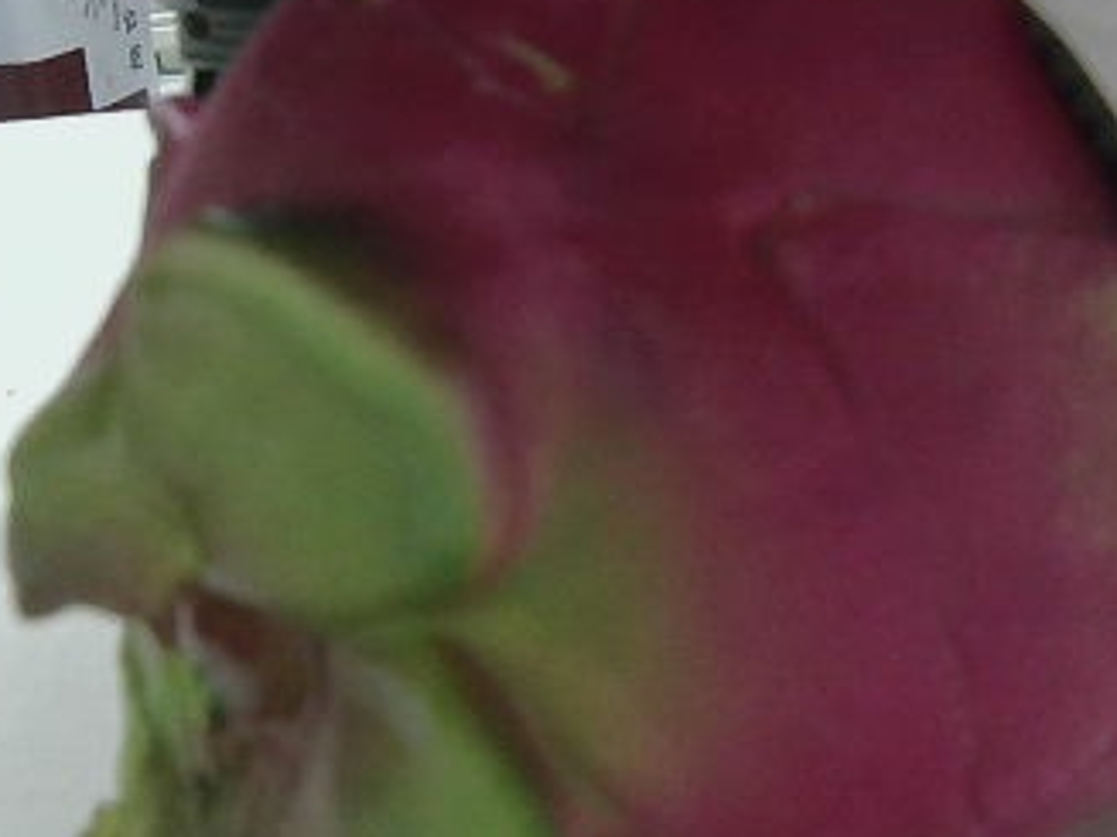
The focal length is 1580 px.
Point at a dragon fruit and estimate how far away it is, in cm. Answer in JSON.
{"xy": [654, 469], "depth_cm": 10.7}
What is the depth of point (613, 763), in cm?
11.4
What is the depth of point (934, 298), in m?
0.107
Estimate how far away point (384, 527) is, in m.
0.103
